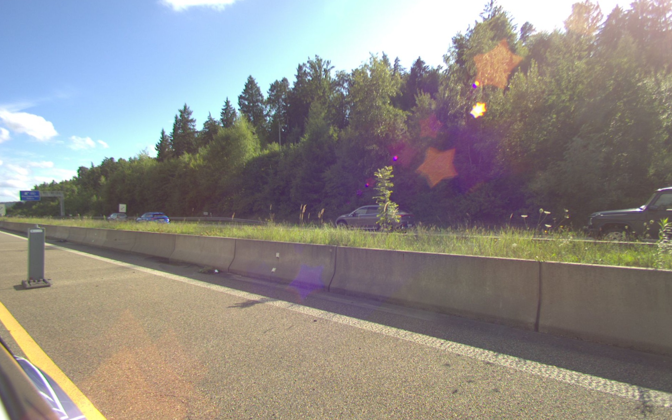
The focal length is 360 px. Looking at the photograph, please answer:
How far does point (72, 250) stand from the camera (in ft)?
50.8

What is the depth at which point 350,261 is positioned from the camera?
662 centimetres

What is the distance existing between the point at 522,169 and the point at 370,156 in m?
12.3

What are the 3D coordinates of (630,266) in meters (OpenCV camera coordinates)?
(3.30, 0.62, 4.04)

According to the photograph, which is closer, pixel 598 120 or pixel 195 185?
pixel 598 120

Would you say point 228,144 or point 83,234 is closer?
point 83,234

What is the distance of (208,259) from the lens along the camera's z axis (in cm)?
986

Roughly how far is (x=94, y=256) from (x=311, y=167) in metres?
26.0

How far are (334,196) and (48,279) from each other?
98.9 feet

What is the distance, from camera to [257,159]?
4708 centimetres

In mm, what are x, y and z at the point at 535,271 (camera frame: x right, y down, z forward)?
(2546, 761, 4597)

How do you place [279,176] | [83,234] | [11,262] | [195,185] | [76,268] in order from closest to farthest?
1. [76,268]
2. [11,262]
3. [83,234]
4. [279,176]
5. [195,185]

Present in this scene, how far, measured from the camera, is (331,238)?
769 cm

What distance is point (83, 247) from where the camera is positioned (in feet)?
57.4

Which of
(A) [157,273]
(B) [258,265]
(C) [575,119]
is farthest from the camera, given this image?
(C) [575,119]

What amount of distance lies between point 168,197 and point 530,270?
214 feet

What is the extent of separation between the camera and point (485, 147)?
80.0ft

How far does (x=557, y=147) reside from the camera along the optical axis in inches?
935

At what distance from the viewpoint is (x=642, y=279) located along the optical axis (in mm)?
3952

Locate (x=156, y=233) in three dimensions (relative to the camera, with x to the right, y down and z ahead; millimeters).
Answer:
(-6436, 821, 12715)

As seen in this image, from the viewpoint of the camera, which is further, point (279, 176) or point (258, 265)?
point (279, 176)

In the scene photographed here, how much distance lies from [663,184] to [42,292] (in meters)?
28.8

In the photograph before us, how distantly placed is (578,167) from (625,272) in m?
18.5
